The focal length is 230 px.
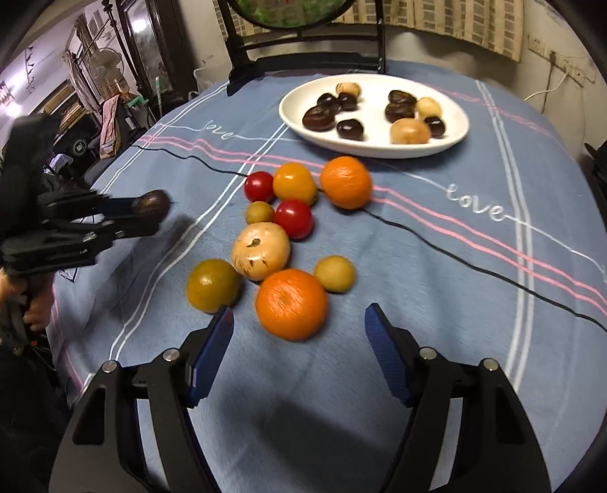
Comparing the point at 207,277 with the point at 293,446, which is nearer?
the point at 293,446

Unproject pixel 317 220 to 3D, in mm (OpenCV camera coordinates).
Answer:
(14, -24, 199)

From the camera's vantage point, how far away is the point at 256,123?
314mm

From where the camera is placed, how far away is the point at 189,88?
3.795 feet

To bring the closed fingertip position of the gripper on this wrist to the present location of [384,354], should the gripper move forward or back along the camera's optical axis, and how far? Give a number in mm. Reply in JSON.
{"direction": "back", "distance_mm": 43}

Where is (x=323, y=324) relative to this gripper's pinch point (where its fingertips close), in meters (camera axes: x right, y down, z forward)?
(0.014, 0.015, 0.019)

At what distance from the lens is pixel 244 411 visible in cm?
12.0

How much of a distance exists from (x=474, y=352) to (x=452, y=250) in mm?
82

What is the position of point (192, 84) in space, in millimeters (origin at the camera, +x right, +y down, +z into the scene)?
(-724, -1092, 1150)

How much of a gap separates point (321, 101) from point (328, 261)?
0.24 m

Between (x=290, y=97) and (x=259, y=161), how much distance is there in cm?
12.9

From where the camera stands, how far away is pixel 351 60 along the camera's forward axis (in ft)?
1.15

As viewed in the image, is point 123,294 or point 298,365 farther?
point 123,294

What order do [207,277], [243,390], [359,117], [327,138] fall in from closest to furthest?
[243,390] → [207,277] → [327,138] → [359,117]

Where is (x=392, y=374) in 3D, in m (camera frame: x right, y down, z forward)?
(0.035, 0.049, 0.075)

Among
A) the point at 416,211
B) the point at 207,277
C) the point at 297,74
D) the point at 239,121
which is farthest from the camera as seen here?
the point at 297,74

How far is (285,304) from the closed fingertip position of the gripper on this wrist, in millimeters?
11

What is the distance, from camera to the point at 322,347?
13.9 centimetres

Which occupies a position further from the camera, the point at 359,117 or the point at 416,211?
the point at 359,117

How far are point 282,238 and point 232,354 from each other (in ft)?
0.30

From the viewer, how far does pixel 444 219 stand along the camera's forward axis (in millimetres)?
174

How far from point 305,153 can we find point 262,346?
0.680ft

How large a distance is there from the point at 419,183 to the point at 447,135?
9.8 cm

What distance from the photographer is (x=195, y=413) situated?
0.12 metres

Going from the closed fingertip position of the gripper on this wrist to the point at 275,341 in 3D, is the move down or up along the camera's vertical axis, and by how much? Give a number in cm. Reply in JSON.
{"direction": "down", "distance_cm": 2.5}

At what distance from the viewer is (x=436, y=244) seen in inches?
6.46

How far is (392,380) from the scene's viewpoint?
0.07 metres
